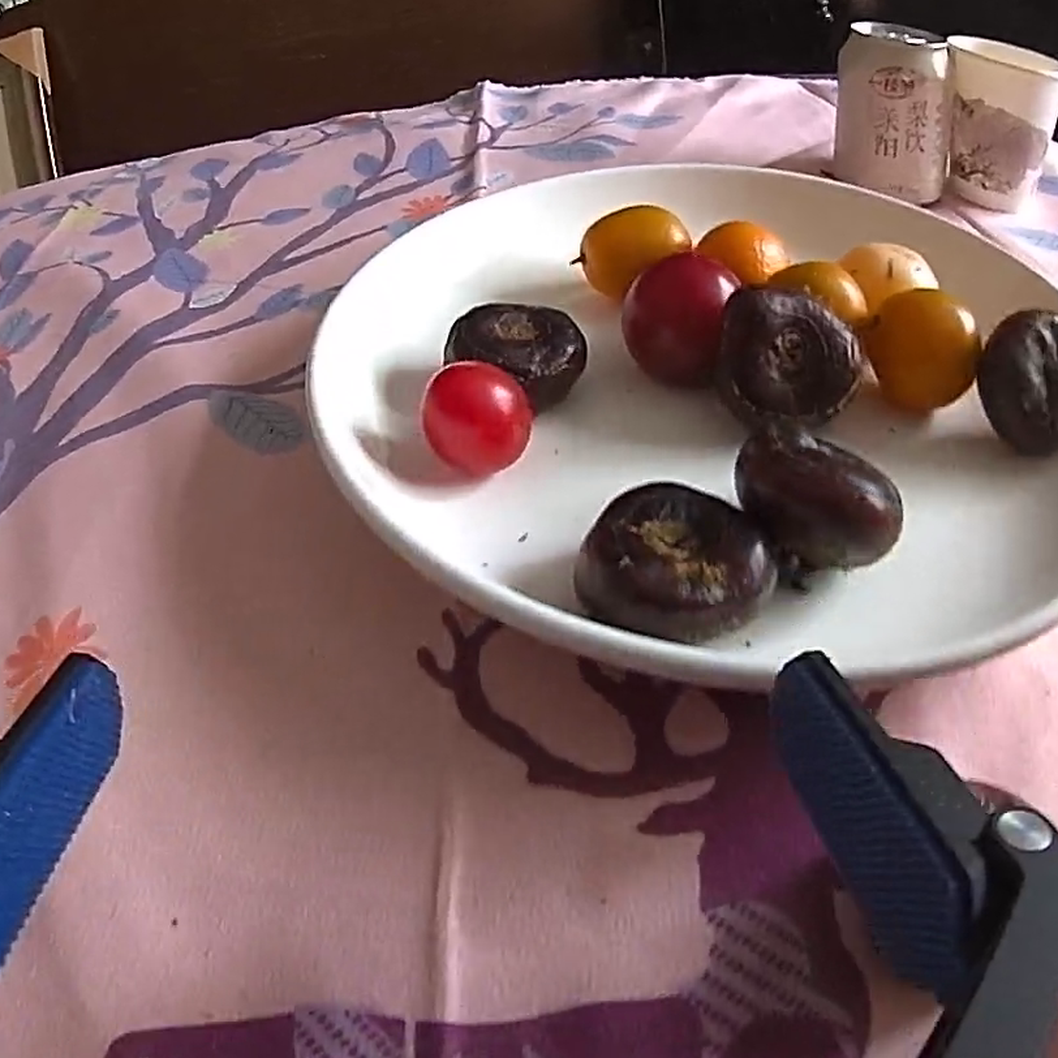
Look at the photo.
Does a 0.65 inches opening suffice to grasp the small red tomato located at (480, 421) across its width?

nope

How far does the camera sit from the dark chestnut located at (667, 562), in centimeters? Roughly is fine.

16 centimeters

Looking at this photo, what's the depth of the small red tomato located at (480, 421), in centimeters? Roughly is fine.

20 centimeters

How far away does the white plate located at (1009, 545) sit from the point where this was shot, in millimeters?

172 millimeters

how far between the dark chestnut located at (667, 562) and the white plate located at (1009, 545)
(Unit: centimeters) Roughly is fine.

11 centimeters

